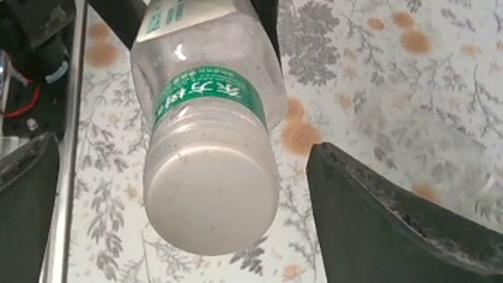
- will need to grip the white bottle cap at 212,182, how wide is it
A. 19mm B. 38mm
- B
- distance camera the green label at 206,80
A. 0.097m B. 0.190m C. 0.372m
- B
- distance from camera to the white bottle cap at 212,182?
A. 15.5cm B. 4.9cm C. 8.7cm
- A
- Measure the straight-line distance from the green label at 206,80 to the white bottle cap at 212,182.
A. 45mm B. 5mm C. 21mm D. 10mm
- A
